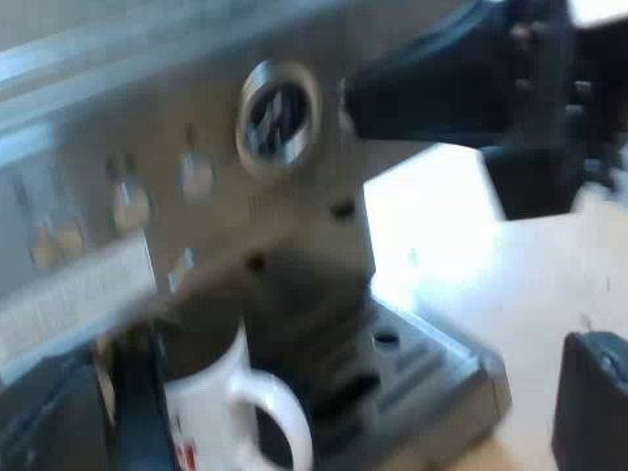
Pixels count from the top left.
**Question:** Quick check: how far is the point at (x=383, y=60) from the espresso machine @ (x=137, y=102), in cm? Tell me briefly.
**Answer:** That's roughly 8.7 centimetres.

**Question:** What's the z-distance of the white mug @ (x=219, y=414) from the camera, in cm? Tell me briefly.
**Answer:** Close to 40.8 centimetres.

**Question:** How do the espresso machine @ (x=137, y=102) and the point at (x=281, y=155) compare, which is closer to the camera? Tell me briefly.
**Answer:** Looks like the espresso machine @ (x=137, y=102).

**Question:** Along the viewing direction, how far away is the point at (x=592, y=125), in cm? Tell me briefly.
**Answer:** Around 22.4 centimetres.

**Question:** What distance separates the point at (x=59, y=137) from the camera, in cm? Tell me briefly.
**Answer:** It's roughly 26.0 centimetres from the lens.

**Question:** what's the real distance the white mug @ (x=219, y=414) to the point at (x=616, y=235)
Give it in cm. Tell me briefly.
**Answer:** Roughly 46.3 centimetres in a straight line.

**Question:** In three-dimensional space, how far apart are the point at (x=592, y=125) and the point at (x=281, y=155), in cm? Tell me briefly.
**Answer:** About 14.3 centimetres.

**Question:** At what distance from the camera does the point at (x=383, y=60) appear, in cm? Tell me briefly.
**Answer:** 27.6 centimetres.

